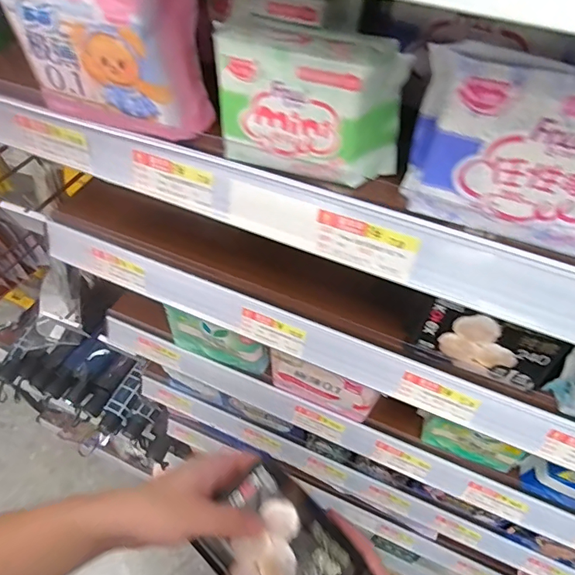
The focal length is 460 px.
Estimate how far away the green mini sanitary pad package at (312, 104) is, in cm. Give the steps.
Endpoints: (216, 74), (410, 74)
Actual span ~ 10.7 cm
Apparent span = 410 - 216 = 194 px
Depth = focal length * actual span / apparent span = 460 * 10.7 / 194 = 25.4 cm
